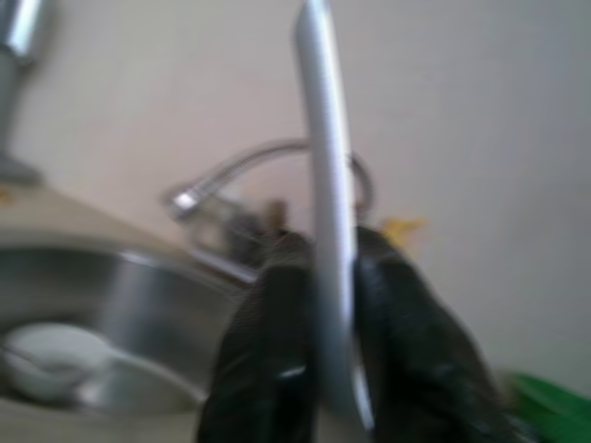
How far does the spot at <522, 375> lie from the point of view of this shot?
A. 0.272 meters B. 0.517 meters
B
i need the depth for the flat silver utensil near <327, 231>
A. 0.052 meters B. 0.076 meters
B
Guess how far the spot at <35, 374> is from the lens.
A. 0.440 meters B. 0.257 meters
A
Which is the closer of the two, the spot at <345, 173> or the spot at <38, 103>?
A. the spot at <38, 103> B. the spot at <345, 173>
B
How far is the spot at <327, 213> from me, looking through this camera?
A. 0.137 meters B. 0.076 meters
B
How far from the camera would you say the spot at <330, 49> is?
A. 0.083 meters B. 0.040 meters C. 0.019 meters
A
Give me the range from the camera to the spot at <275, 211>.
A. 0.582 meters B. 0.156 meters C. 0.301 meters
A
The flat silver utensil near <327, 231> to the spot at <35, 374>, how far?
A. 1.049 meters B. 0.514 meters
B
